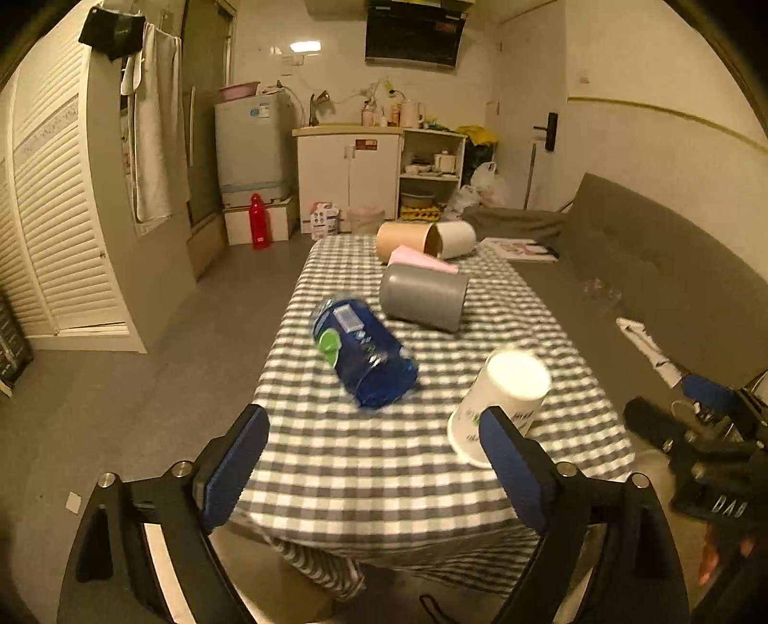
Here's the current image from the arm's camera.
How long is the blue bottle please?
12.0 cm
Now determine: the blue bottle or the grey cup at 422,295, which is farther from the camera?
the grey cup
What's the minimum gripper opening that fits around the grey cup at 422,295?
6.6 cm
